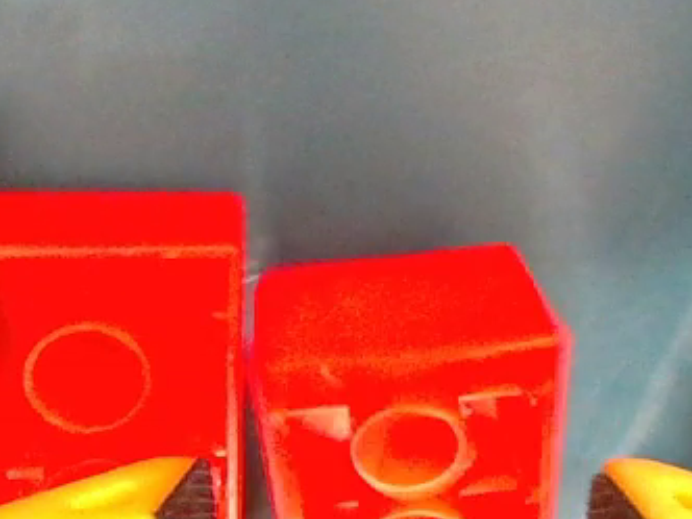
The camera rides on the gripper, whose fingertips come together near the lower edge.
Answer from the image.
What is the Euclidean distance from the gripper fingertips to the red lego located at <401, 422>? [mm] 9
